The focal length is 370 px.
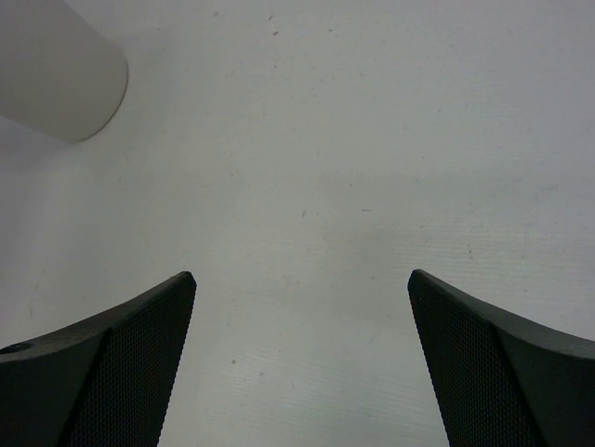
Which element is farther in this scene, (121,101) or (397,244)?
(121,101)

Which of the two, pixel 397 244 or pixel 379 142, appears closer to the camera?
pixel 397 244

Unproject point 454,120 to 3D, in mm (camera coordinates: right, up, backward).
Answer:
(135, 99, -330)

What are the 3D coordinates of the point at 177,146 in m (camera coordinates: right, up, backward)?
(-0.159, 0.102, -0.452)

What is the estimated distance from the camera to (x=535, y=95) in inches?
12.16

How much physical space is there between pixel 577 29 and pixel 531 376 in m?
0.365

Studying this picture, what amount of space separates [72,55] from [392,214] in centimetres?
42.3

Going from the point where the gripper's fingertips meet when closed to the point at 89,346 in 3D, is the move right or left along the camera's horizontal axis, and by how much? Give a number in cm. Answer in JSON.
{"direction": "left", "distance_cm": 4.6}

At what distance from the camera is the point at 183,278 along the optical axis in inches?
5.49

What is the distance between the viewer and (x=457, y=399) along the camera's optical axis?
0.337ft

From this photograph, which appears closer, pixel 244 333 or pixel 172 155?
pixel 244 333

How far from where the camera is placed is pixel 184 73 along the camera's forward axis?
1.569ft

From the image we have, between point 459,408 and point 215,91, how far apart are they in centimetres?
43.9

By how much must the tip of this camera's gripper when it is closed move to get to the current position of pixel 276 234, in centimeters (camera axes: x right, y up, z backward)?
(-2.7, 1.3, -22.1)

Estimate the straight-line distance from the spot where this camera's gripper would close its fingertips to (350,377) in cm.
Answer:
20.0

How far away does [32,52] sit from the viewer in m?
0.397

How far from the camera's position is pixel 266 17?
0.447m

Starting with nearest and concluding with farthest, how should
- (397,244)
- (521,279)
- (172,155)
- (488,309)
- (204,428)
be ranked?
1. (488,309)
2. (521,279)
3. (397,244)
4. (204,428)
5. (172,155)

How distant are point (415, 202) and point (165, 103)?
0.350 meters

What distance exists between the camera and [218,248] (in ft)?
1.289

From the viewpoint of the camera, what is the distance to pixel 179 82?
47.7 cm

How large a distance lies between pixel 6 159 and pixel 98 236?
279 millimetres

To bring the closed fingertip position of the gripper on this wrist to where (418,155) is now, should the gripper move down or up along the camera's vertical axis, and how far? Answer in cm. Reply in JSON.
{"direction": "up", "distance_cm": 8.5}

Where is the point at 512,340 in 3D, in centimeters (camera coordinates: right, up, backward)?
(4.4, -2.3, -7.6)

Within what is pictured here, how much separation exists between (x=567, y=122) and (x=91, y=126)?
1.819 ft

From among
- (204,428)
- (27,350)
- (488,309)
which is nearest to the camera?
(27,350)

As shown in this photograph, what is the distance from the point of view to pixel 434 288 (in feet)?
0.397
